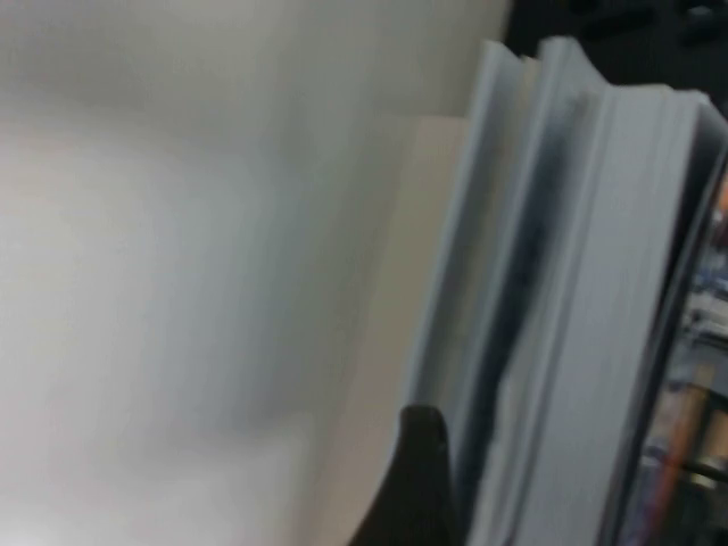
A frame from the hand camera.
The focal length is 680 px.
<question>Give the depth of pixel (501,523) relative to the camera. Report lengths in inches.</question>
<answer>6.4 inches, roughly.</answer>
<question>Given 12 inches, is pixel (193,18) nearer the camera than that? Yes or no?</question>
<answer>yes</answer>
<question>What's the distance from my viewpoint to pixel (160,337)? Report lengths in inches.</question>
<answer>Looks like 7.5 inches.</answer>
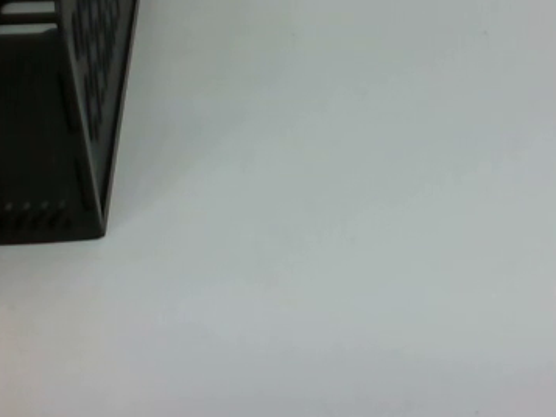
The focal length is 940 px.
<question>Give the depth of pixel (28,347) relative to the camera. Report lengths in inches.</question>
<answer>13.1 inches, roughly.</answer>
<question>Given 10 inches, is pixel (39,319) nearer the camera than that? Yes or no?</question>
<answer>no</answer>
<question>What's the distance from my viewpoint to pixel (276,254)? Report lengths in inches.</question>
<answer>Looks like 14.5 inches.</answer>
